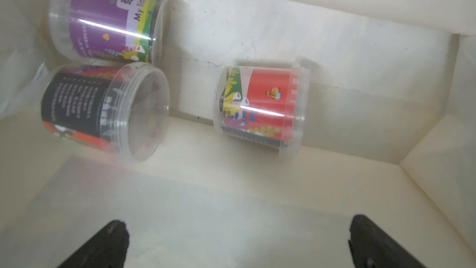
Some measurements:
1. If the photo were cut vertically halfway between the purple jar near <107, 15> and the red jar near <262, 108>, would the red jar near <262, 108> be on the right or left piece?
right
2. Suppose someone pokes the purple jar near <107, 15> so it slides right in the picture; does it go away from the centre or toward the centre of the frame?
toward the centre
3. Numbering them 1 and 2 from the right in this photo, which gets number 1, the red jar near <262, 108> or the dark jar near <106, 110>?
the red jar
